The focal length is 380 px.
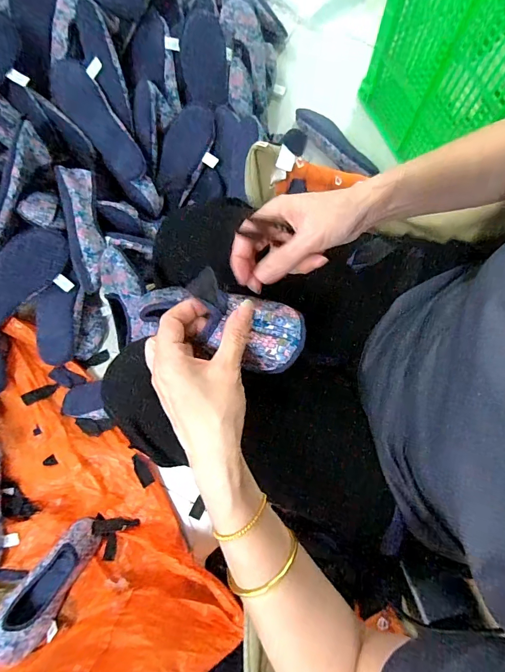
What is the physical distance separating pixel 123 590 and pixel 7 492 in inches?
12.23

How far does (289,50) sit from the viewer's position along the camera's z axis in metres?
0.977

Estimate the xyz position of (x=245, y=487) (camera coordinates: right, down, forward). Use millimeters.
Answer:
(-4, 109, 278)

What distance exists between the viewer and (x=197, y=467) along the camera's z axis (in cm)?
27.0

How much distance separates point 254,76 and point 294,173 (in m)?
0.519

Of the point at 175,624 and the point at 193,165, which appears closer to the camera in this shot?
the point at 175,624

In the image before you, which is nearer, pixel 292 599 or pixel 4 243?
pixel 292 599

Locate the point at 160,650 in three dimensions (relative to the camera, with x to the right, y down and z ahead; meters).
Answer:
(-0.139, 0.487, 0.613)

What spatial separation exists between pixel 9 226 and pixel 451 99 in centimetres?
87.7

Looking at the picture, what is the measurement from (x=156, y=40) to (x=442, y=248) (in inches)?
27.92

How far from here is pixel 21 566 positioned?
2.535 ft

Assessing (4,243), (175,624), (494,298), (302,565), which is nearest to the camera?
(494,298)

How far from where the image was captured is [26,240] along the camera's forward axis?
2.446 feet

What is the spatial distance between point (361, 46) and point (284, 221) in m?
0.987

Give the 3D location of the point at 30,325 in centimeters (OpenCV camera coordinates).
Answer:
(-45.7, -2.5, 82.1)

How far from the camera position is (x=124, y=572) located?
2.484ft

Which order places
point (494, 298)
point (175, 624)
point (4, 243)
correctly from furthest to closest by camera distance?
point (4, 243) → point (175, 624) → point (494, 298)

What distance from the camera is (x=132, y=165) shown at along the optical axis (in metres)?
0.792

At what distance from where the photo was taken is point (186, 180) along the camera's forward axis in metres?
0.830

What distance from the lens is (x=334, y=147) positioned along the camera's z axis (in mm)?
847

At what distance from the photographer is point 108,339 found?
0.868m

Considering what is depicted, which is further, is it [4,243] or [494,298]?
[4,243]

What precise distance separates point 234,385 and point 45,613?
0.719 m
